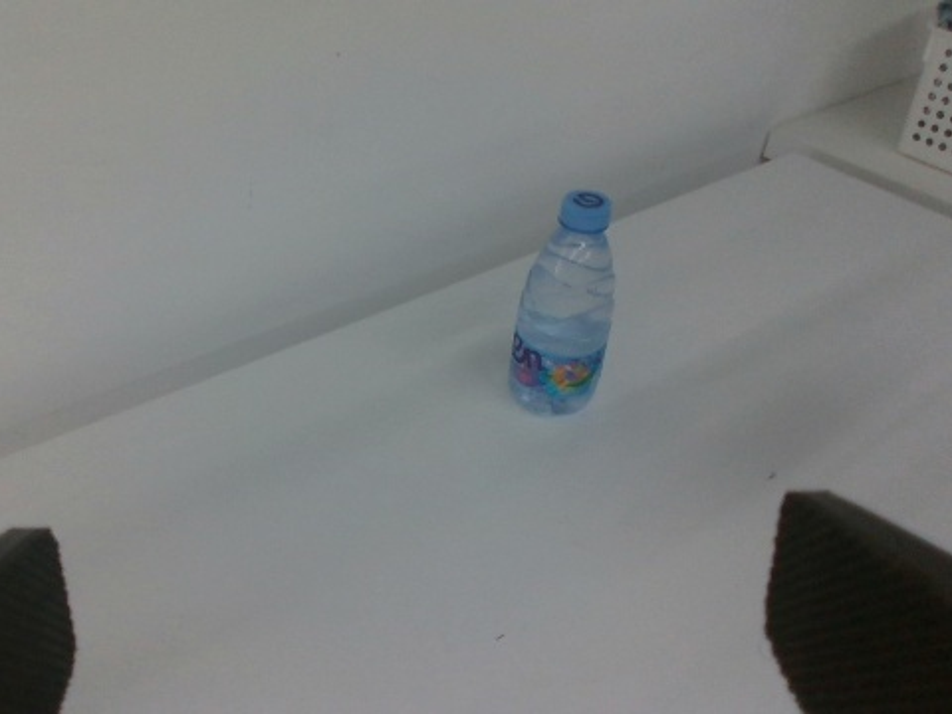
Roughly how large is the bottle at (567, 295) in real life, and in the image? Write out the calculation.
Actual span ≈ 15.8 cm
Endpoints: (548, 413), (585, 192)
Apparent span = √((585 − 548)² + (413 − 192)²) = 224 px
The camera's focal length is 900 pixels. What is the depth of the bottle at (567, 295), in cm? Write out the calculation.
Distance from the camera = focal length × actual span / apparent span = 900 × 15.8 / 224 = 63.5 cm
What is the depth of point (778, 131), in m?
1.017
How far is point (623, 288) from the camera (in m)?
0.769
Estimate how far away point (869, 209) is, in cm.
86.9
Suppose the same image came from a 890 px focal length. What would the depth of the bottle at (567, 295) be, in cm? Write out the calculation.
Distance from the camera = focal length × actual span / apparent span = 890 × 15.8 / 224 = 62.8 cm
